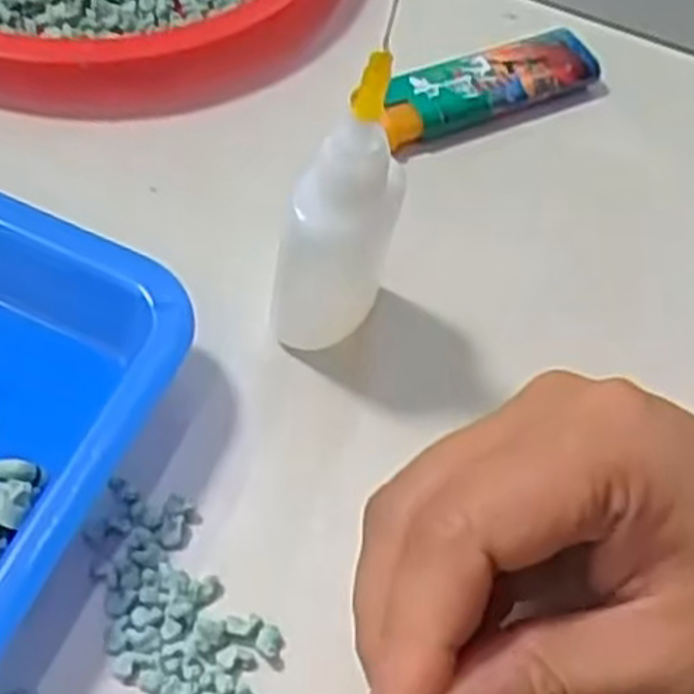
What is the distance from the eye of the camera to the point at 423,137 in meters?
0.326

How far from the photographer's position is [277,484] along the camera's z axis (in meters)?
0.263

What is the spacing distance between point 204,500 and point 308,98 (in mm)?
142

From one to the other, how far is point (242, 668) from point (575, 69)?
0.692 feet

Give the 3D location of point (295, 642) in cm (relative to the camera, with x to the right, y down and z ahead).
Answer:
(-1.2, 6.5, 24.2)

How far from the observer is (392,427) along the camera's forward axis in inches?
10.85

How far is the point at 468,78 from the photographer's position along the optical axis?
0.331 metres

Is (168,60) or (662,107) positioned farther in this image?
(662,107)

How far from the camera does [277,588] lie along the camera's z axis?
249mm

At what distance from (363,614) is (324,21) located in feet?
0.692

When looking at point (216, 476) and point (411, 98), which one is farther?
point (411, 98)

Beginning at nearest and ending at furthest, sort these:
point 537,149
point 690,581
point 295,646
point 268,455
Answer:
point 690,581, point 295,646, point 268,455, point 537,149

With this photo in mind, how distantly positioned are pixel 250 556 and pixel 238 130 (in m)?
0.135

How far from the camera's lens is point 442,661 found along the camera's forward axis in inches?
7.36

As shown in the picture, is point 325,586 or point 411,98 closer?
point 325,586

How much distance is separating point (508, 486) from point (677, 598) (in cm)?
3.7

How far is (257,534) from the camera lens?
0.839 ft

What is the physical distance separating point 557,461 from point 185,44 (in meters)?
0.182

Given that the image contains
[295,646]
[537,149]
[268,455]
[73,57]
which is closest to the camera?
[295,646]

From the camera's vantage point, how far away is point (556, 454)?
19.5 centimetres

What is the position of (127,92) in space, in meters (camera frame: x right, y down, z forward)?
(-0.064, -0.075, 0.312)

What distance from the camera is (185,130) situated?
1.041ft

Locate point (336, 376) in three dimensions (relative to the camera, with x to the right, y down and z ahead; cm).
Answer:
(-0.3, 0.8, 28.2)
